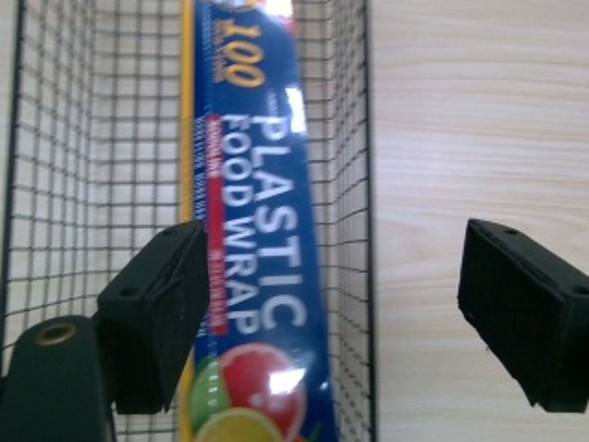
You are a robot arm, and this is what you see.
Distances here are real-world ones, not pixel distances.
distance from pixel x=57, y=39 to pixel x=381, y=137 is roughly 20.3 cm
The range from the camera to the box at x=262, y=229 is 15.4 cm.
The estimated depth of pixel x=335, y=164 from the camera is 25.0 cm.
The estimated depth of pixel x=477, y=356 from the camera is 24.7 cm.
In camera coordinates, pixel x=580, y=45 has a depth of 27.1 cm.
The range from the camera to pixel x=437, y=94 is 25.8 cm.
